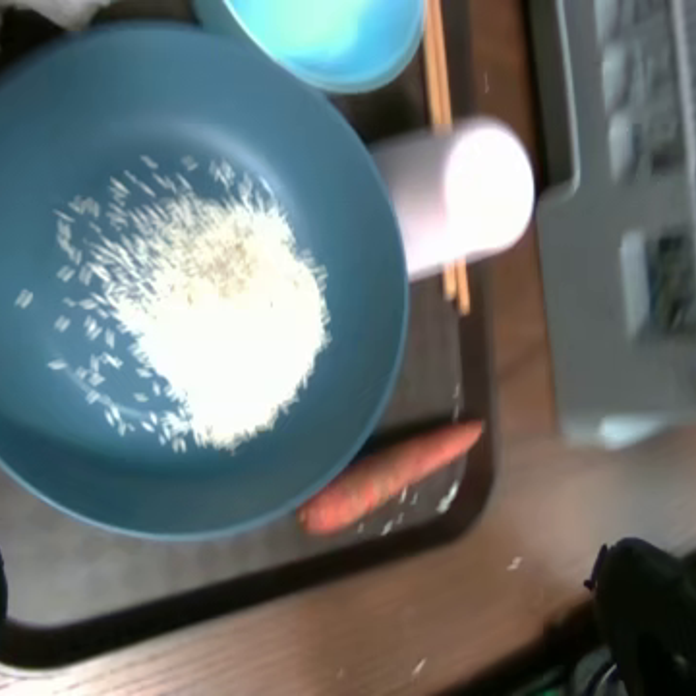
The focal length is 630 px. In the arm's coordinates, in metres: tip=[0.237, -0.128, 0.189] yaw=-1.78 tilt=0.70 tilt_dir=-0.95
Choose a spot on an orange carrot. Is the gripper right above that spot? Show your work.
Orange carrot: pixel (408, 461)
Going straight down, the gripper lands at: (70, 446)
Gap right in the image ≈ 0.169 m
Gap up in the image ≈ -0.014 m
Image right, in the arm's axes = (cos(yaw), sin(yaw)) = (cos(-1.78), sin(-1.78)) = (-0.208, -0.978)
Image up, in the arm's axes = (-sin(yaw), cos(yaw)) = (0.978, -0.208)
Move = gap right * image right + gap up * image up = 0.169 * (-0.208, -0.978) + (-0.014) * (0.978, -0.208) = (-0.049, -0.162) m
Target = tip + move = (0.237, -0.128) + (-0.049, -0.162) = (0.188, -0.290) m
Distance to move = sqrt((-0.049)^2 + (-0.162)^2) = 0.169 m
Lined up (within 0.02 m)? 0.169 >= 0.02, so no
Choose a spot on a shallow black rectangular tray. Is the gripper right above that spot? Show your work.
Shallow black rectangular tray: pixel (238, 571)
Going straight down, the gripper lands at: (70, 446)
Gap right in the image ≈ 0.083 m
Gap up in the image ≈ -0.066 m
Image right, in the arm's axes = (cos(yaw), sin(yaw)) = (cos(-1.78), sin(-1.78)) = (-0.208, -0.978)
Image up, in the arm's axes = (-sin(yaw), cos(yaw)) = (0.978, -0.208)
Move = gap right * image right + gap up * image up = 0.083 * (-0.208, -0.978) + (-0.066) * (0.978, -0.208) = (-0.082, -0.067) m
Target = tip + move = (0.237, -0.128) + (-0.082, -0.067) = (0.155, -0.195) m
Distance to move = sqrt((-0.082)^2 + (-0.067)^2) = 0.106 m
Lined up (within 0.02 m)? 0.106 >= 0.02, so no
